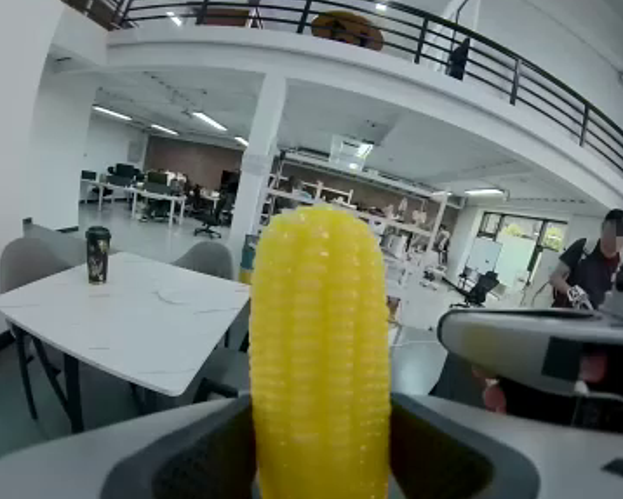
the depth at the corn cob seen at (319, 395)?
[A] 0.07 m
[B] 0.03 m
A
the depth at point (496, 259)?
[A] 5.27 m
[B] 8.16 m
A
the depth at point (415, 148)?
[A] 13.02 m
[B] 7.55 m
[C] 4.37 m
C
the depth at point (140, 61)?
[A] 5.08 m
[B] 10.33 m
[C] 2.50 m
C
